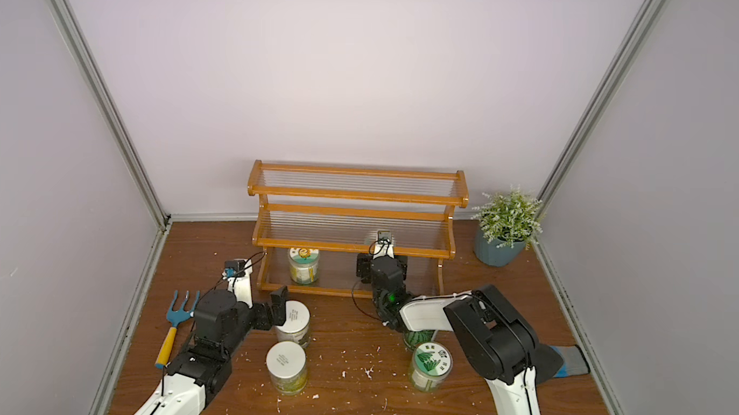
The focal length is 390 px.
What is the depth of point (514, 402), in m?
0.597
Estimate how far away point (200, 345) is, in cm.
63.3
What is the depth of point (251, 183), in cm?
88.1
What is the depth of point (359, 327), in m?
0.983
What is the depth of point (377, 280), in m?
0.832
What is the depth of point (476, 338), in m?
0.576
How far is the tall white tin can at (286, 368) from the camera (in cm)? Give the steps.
Physical size: about 12.0 cm
Opposite edges: (286, 340), (286, 395)
Size in pixels = 395 - 340 = 55 px
Distance from the camera = focal length * physical size / size in pixels = 390 * 12.0 / 55 = 85.1 cm
